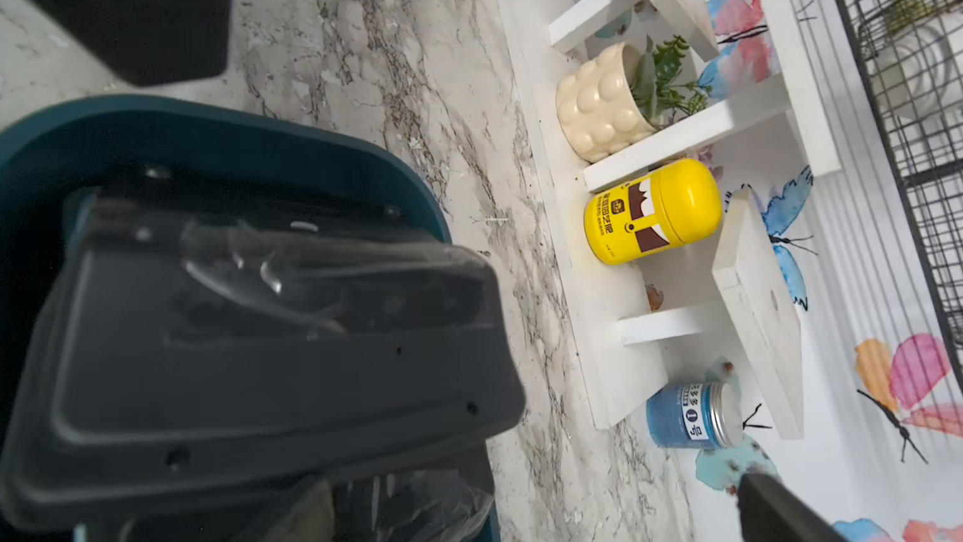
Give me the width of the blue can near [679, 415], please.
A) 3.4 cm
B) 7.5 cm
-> B)
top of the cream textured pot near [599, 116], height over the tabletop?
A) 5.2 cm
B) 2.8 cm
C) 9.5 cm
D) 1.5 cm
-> C)
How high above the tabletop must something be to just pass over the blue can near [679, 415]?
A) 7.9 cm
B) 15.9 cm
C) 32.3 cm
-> A)
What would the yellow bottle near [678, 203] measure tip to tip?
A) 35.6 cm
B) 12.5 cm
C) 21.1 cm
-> B)
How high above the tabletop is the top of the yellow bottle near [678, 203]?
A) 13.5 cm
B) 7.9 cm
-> A)
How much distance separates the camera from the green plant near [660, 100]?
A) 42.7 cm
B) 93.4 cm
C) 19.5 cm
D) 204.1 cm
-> A)
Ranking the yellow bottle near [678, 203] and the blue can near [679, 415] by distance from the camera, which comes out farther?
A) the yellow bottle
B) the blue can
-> B)
